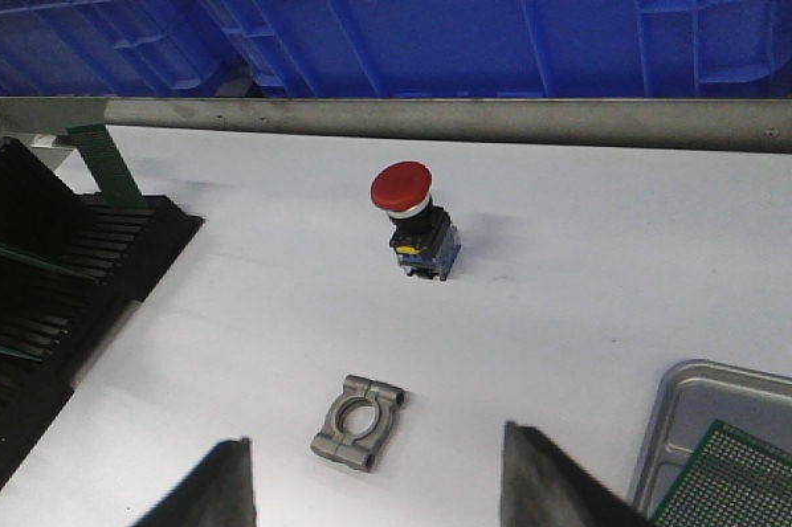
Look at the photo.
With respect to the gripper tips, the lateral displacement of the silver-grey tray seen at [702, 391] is 16.4 centimeters right.
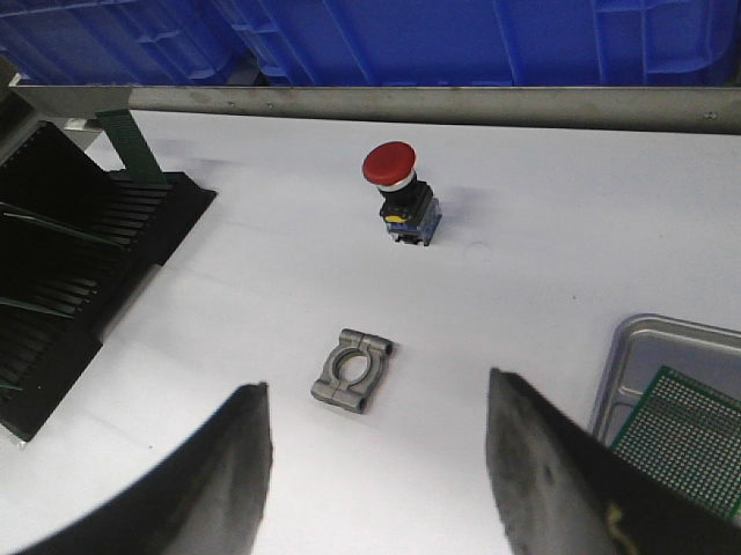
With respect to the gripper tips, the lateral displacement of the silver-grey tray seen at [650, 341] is 15.7 centimeters right.
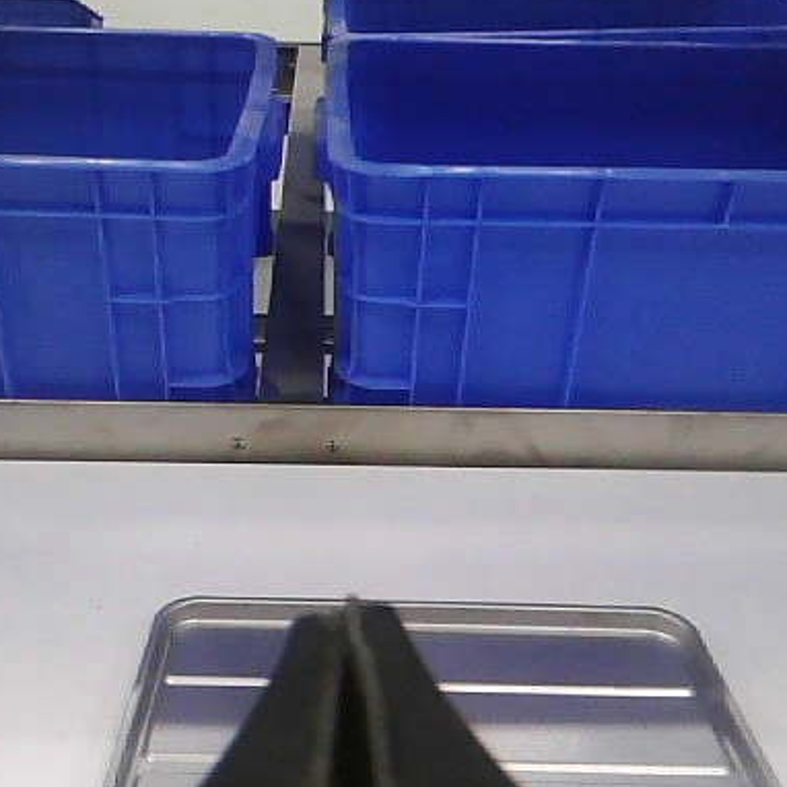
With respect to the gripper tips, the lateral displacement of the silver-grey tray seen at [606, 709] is 10.6 centimeters right.
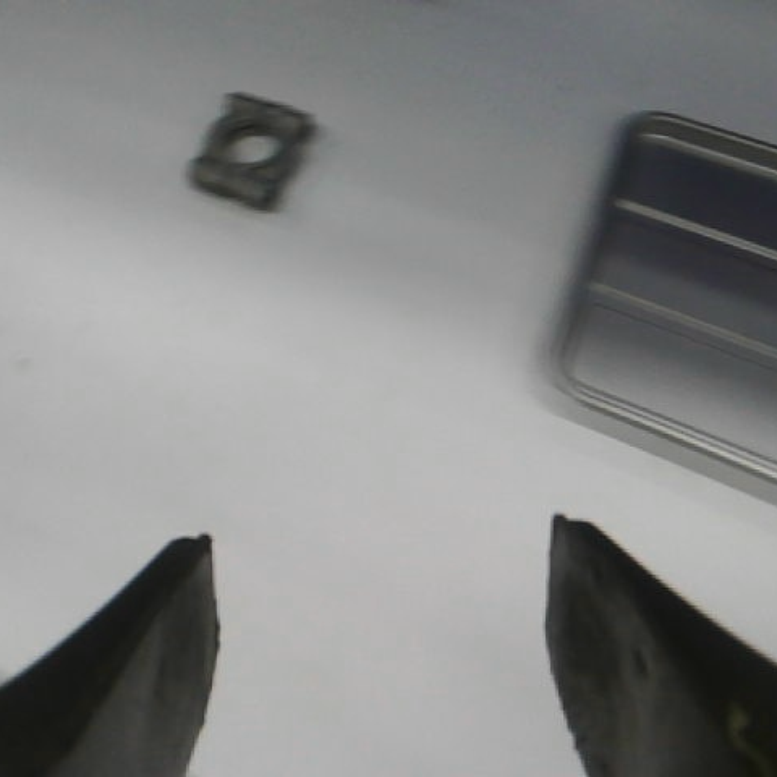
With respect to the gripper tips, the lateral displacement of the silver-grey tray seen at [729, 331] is 13.9 centimeters right.
